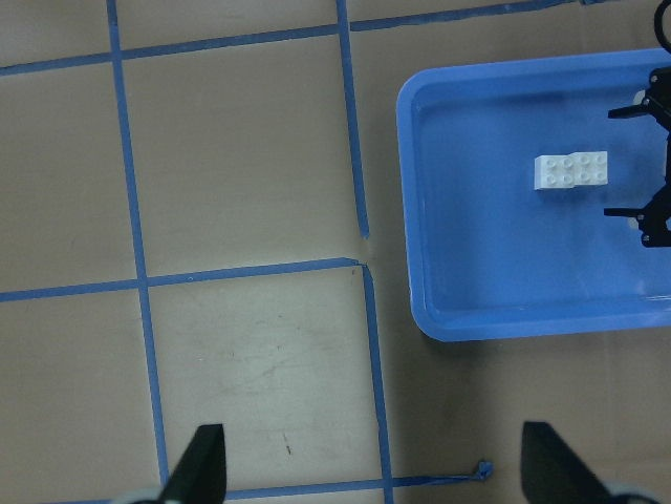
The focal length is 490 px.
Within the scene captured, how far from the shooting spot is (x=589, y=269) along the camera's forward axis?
498mm

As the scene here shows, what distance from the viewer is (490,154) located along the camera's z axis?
497 millimetres

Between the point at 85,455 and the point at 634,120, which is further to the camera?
the point at 85,455

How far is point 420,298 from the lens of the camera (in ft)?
1.554

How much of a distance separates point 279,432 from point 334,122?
332 mm

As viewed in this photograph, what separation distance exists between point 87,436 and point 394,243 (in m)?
0.394

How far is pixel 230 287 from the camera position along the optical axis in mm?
516

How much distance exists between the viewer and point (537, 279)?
0.501 meters

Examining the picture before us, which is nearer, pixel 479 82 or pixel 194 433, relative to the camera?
pixel 479 82

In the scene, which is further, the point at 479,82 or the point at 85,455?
the point at 85,455

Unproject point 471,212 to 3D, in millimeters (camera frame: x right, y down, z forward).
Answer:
(137, -43, 501)

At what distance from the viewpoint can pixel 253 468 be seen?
52.3 cm

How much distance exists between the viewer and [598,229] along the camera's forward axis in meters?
0.496

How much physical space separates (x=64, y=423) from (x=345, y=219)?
14.91 inches

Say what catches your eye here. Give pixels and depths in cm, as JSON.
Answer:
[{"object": "blocks", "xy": [571, 172], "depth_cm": 47.5}, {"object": "tray", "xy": [502, 264], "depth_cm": 50.2}]

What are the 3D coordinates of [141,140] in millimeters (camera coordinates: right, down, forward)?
(-208, -120, 513)

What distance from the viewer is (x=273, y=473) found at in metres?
0.522

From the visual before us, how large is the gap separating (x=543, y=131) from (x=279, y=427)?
0.413 meters
